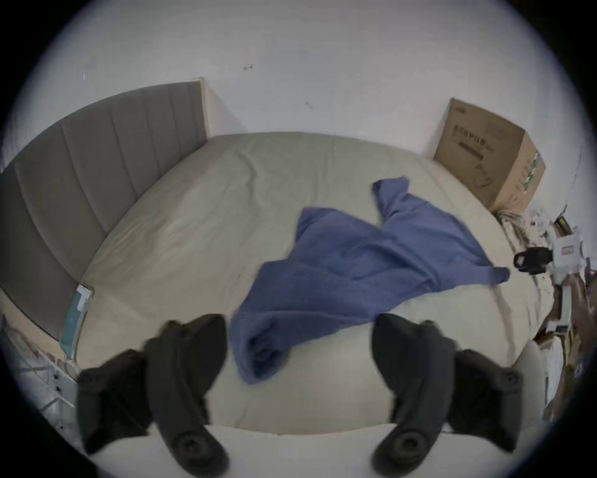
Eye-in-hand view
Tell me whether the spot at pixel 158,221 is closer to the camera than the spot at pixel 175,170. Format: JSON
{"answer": true}
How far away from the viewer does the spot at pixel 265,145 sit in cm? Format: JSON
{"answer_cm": 68.2}
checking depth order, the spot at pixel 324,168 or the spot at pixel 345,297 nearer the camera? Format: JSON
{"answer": "spot at pixel 345,297"}
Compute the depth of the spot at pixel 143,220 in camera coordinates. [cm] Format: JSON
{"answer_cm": 33.1}
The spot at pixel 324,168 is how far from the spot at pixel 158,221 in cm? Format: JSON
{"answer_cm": 48.9}
